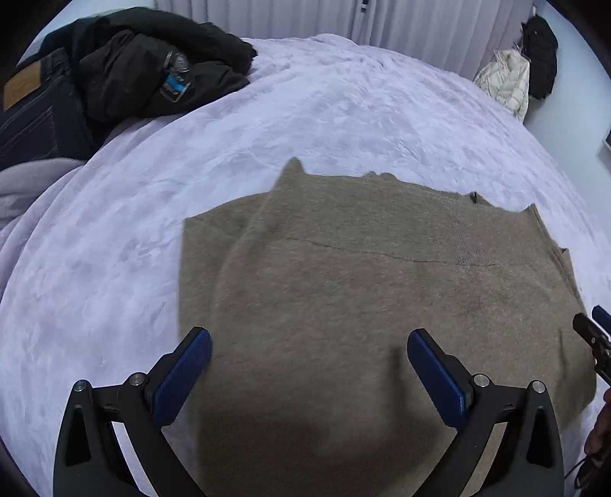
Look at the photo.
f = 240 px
Subtracting the depth of the spot at pixel [391, 181] from that of the spot at pixel [287, 125] gives 5.0cm.
From the viewpoint of this photo, the spot at pixel [122, 334] is 12.7cm away.
The spot at pixel [140, 187] and the spot at pixel [173, 158] sit about 5.6cm from each other.
Seen from the camera, the spot at pixel [387, 446] lies at a depth of 9.6cm.
By my estimate, the spot at pixel [321, 213] is 17.9cm from the camera.
Seen from the camera, the spot at pixel [140, 187] lies at a depth of 20.5cm.
From where the picture was taken, the spot at pixel [173, 158] is about 23.2cm away.
As the crow flies, the spot at pixel [287, 125] to the spot at pixel [391, 181] is 14.9cm.
